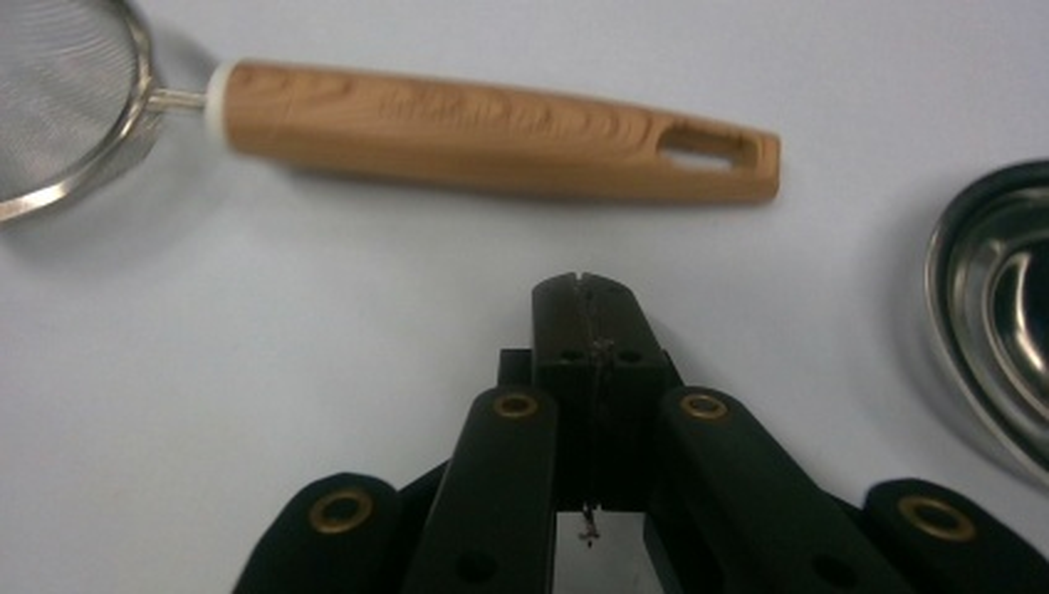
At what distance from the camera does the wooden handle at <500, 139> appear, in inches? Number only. 4.6
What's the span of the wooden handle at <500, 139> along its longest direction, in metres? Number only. 0.122
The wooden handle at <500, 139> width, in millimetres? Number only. 23
